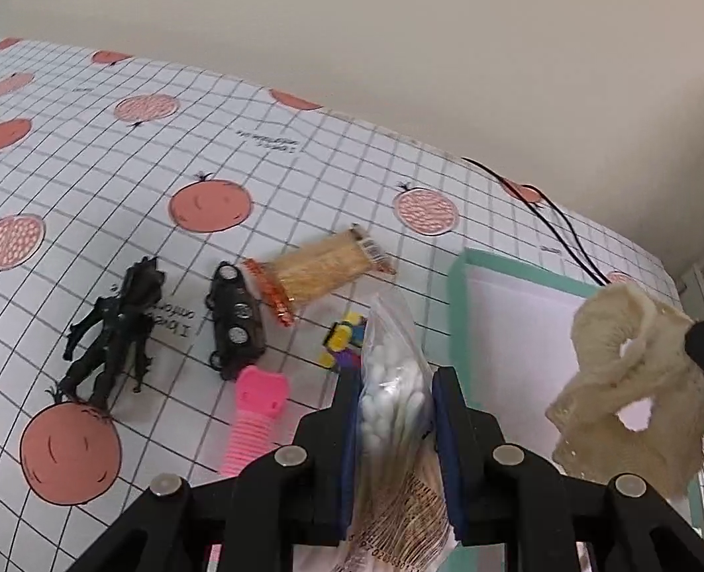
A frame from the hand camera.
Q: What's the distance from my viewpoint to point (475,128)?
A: Roughly 47.0 cm
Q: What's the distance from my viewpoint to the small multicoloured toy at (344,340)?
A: Roughly 23.4 cm
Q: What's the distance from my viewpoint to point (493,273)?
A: Roughly 32.7 cm
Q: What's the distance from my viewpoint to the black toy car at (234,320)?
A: Roughly 22.4 cm
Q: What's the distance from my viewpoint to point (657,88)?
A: Roughly 34.7 cm
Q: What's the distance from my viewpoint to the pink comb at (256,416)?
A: Roughly 20.0 cm
